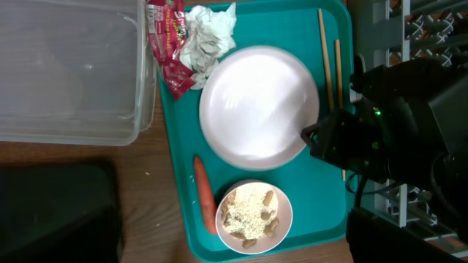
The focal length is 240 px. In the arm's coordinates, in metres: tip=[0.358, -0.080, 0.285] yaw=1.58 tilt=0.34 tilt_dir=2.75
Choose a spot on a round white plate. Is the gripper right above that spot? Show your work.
Round white plate: at (259, 102)
Where the gripper would land: (209, 128)
Error right in the image: about 0.079 m
Error up in the image: about 0.040 m
Image right, in the arm's axes = (cos(yaw), sin(yaw)) = (cos(1.58), sin(1.58)) = (-0.009, 1.000)
Image up, in the arm's axes = (-sin(yaw), cos(yaw)) = (-1.000, -0.009)
Move = error right * image right + error up * image up = 0.079 * (-0.009, 1.000) + 0.040 * (-1.000, -0.009) = (-0.041, 0.079) m
Target = tip + move = (0.358, -0.080) + (-0.041, 0.079) = (0.317, -0.001) m
Distance to move = sqrt((-0.041)^2 + 0.079^2) = 0.089 m
Lined up (within 0.02 m)? 0.089 >= 0.02, so no
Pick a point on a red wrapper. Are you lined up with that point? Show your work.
Red wrapper: at (164, 10)
Where the gripper would land: (209, 128)
Error right in the image: about -0.059 m
Error up in the image: about 0.161 m
Image right, in the arm's axes = (cos(yaw), sin(yaw)) = (cos(1.58), sin(1.58)) = (-0.009, 1.000)
Image up, in the arm's axes = (-sin(yaw), cos(yaw)) = (-1.000, -0.009)
Move = error right * image right + error up * image up = -0.059 * (-0.009, 1.000) + 0.161 * (-1.000, -0.009) = (-0.160, -0.060) m
Target = tip + move = (0.358, -0.080) + (-0.160, -0.060) = (0.198, -0.140) m
Distance to move = sqrt((-0.160)^2 + (-0.060)^2) = 0.171 m
Lined up (within 0.02 m)? 0.171 >= 0.02, so no
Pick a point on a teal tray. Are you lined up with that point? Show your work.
Teal tray: at (276, 23)
Where the gripper would land: (209, 128)
Error right in the image: about 0.103 m
Error up in the image: about 0.162 m
Image right, in the arm's axes = (cos(yaw), sin(yaw)) = (cos(1.58), sin(1.58)) = (-0.009, 1.000)
Image up, in the arm's axes = (-sin(yaw), cos(yaw)) = (-1.000, -0.009)
Move = error right * image right + error up * image up = 0.103 * (-0.009, 1.000) + 0.162 * (-1.000, -0.009) = (-0.163, 0.102) m
Target = tip + move = (0.358, -0.080) + (-0.163, 0.102) = (0.195, 0.022) m
Distance to move = sqrt((-0.163)^2 + 0.102^2) = 0.192 m
Lined up (within 0.02 m)? 0.192 >= 0.02, so no
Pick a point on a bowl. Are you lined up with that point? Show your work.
Bowl: at (267, 242)
Where the gripper would land: (209, 128)
Error right in the image: about 0.091 m
Error up in the image: about -0.184 m
Image right, in the arm's axes = (cos(yaw), sin(yaw)) = (cos(1.58), sin(1.58)) = (-0.009, 1.000)
Image up, in the arm's axes = (-sin(yaw), cos(yaw)) = (-1.000, -0.009)
Move = error right * image right + error up * image up = 0.091 * (-0.009, 1.000) + (-0.184) * (-1.000, -0.009) = (0.183, 0.093) m
Target = tip + move = (0.358, -0.080) + (0.183, 0.093) = (0.541, 0.013) m
Distance to move = sqrt(0.183^2 + 0.093^2) = 0.205 m
Lined up (within 0.02 m)? 0.205 >= 0.02, so no
